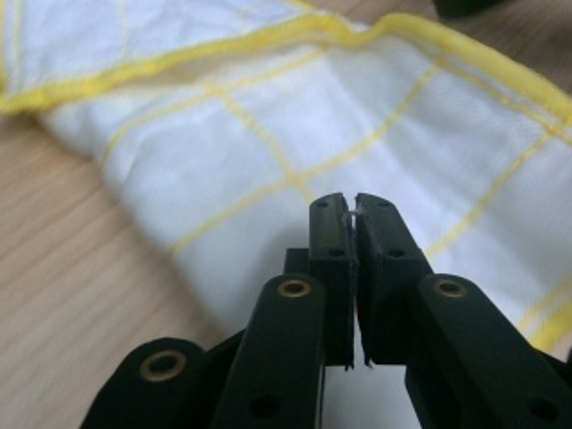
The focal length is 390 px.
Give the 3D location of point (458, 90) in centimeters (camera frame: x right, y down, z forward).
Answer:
(7.4, -5.3, 16.0)

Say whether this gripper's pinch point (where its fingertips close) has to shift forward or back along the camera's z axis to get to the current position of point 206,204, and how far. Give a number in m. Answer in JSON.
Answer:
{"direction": "forward", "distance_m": 0.021}

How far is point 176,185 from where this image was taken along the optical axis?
0.442ft

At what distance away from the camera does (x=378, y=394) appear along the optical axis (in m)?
0.09

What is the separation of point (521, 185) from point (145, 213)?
143 millimetres

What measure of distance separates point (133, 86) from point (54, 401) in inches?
4.18

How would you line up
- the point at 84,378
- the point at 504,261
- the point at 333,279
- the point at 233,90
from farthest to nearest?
the point at 233,90 → the point at 504,261 → the point at 84,378 → the point at 333,279

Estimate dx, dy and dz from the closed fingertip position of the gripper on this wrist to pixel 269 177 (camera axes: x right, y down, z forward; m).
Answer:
(-0.024, -0.020, 0.028)

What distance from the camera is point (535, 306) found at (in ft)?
0.41

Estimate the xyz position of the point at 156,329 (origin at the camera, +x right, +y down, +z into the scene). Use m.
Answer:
(-0.038, 0.034, 0.118)

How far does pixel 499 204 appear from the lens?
0.478 ft

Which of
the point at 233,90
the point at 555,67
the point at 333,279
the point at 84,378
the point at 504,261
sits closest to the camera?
the point at 333,279

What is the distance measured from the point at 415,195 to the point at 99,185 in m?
0.12

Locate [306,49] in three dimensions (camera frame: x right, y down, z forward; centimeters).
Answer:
(1.0, -7.5, 17.4)

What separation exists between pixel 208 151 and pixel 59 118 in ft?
0.18

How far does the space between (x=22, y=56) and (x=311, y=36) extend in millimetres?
115

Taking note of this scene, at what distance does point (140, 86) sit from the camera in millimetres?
149

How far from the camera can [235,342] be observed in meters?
0.07

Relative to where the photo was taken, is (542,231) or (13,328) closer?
(13,328)

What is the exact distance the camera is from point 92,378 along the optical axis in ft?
0.36

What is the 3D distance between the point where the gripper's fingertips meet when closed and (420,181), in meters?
0.06

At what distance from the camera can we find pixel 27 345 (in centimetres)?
11.4

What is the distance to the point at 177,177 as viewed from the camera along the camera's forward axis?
136mm

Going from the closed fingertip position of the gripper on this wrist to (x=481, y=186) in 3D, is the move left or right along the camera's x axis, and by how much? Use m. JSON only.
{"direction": "right", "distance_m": 0.060}

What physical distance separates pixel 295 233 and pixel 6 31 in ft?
0.46

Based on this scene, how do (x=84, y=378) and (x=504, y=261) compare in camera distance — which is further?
(x=504, y=261)

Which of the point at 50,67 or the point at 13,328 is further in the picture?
the point at 50,67
